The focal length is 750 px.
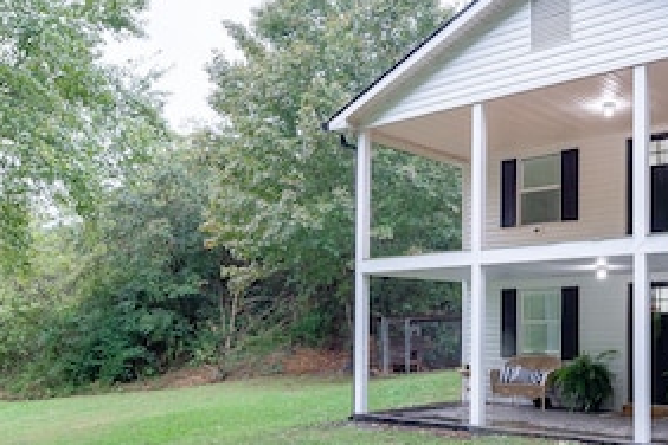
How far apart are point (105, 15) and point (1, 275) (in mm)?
15856

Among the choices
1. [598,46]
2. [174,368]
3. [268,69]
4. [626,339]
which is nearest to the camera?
[598,46]

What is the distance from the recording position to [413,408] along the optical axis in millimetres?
12205

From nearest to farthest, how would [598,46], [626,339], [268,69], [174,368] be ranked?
[598,46] < [626,339] < [268,69] < [174,368]

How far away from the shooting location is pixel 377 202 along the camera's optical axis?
19.3 metres

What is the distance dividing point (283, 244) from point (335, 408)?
672 cm

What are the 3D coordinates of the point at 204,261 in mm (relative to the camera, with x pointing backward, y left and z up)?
(-25789, 4182, -1389)

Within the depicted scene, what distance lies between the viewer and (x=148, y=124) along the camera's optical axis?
13571mm

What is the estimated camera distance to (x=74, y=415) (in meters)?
17.5

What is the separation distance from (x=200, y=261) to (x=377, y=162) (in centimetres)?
909

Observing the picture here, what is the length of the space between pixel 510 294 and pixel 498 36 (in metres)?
4.41

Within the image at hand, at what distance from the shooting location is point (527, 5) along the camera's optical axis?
1007 centimetres

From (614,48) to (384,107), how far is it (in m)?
3.84

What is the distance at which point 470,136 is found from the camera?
482 inches

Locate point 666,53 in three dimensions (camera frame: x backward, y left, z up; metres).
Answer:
(-8.38, -3.81, 1.93)

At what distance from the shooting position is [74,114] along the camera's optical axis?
1178 cm

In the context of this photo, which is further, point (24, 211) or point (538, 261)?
point (24, 211)

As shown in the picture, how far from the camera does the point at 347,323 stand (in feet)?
77.9

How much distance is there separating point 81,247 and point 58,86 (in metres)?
14.3

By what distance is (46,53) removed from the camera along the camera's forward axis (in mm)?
11066

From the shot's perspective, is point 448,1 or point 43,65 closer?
point 43,65

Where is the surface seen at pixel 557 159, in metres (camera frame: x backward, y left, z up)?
(-12.01, -3.66, 1.01)

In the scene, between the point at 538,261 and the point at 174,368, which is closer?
the point at 538,261
